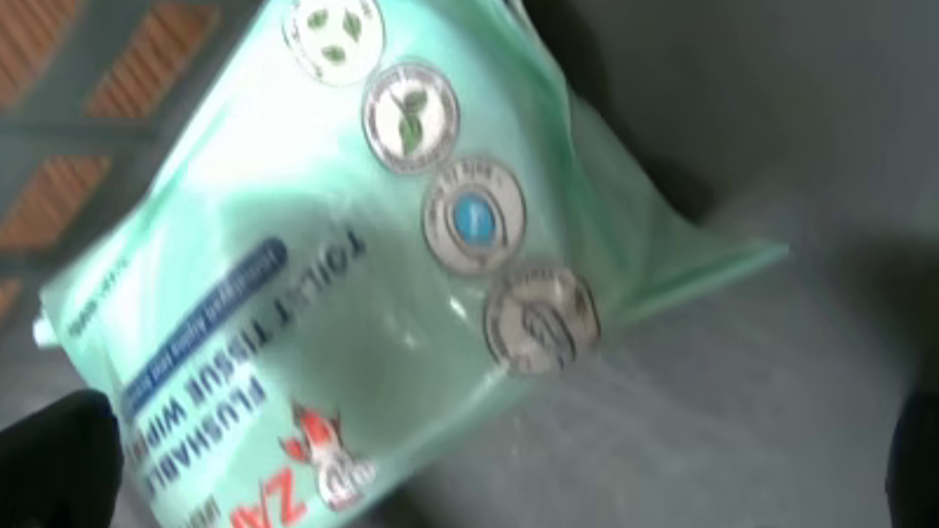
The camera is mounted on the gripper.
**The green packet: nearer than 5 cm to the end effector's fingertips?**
Yes

